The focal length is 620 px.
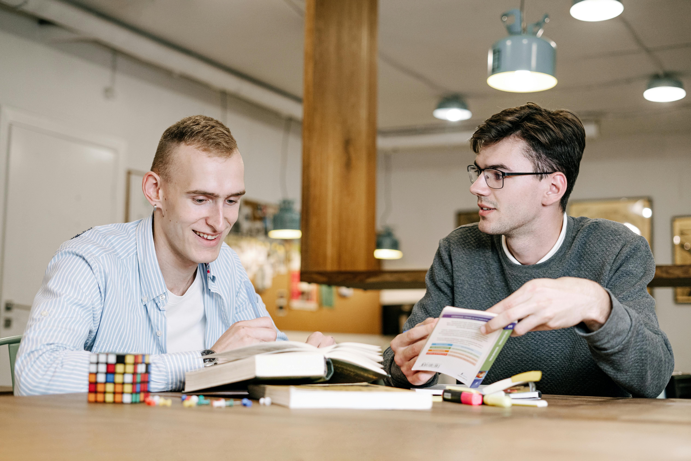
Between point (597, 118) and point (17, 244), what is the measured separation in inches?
230

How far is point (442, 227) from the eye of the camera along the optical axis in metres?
8.37

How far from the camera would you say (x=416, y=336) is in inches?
53.7

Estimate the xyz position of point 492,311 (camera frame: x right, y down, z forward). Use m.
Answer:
(0.27, 0.15, 1.12)

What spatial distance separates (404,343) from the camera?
1415 millimetres

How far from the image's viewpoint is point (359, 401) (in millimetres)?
1021

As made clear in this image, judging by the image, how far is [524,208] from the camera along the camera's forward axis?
5.87ft

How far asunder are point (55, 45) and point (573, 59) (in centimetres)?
412

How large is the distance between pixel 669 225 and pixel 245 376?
7340mm

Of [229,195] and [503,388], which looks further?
[229,195]

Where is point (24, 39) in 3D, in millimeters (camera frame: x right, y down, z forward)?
(-2234, -1329, 4312)

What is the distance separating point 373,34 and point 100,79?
2.68 m

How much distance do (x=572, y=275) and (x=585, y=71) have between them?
4.43 metres

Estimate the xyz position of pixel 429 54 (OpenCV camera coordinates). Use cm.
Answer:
(72, -150, 529)

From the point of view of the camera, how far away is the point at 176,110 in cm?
562

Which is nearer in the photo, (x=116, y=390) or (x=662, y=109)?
(x=116, y=390)

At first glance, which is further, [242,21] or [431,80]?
[431,80]

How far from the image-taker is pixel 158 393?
124cm

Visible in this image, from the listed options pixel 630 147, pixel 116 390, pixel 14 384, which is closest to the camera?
pixel 116 390

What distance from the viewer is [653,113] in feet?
21.8

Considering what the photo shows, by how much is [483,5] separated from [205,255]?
11.0 ft

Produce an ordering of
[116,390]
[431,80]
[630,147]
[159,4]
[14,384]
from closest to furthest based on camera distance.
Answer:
[116,390] < [14,384] < [159,4] < [431,80] < [630,147]

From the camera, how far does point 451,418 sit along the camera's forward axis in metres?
0.95
